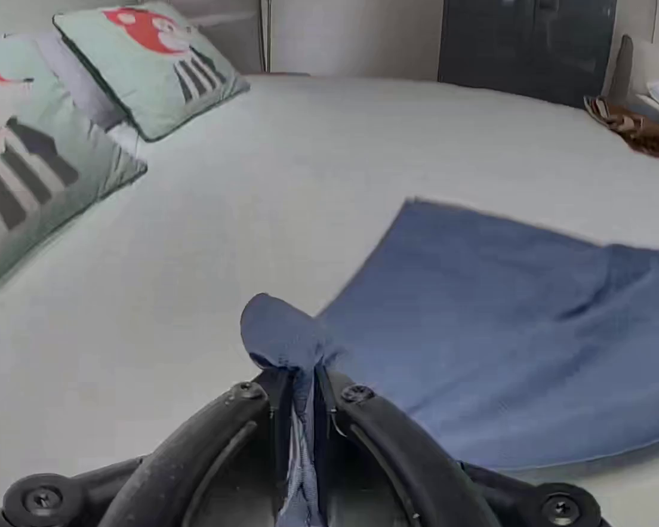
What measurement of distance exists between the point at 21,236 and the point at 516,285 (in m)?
0.565

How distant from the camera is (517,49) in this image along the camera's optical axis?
6.527 ft

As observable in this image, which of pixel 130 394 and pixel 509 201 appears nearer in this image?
pixel 130 394

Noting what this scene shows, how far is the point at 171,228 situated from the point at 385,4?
2.475 metres

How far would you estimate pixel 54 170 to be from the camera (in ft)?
1.122

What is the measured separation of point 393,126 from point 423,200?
0.276 m

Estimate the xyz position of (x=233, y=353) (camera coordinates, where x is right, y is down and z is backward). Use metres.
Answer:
(-0.075, 0.072, -0.258)

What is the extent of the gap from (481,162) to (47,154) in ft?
2.164

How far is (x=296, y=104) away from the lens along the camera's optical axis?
0.744m

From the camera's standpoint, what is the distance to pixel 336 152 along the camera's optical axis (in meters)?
0.530

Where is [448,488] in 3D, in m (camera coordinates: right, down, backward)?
(0.024, 0.045, -0.056)

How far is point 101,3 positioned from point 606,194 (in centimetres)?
145.2

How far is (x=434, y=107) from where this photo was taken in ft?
2.444

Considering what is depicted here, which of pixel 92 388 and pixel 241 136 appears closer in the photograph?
pixel 92 388

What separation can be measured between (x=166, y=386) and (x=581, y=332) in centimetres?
34.1

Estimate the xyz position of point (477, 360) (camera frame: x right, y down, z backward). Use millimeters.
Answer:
(110, 74, -233)

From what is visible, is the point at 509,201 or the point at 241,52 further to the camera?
the point at 241,52

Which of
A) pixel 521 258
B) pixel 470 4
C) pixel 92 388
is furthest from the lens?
pixel 470 4

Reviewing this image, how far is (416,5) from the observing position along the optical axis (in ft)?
6.289

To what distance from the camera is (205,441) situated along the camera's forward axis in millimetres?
68

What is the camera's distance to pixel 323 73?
2366mm

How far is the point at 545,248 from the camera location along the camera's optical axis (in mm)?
336

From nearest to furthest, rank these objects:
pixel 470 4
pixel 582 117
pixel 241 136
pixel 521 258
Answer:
pixel 521 258 < pixel 241 136 < pixel 582 117 < pixel 470 4
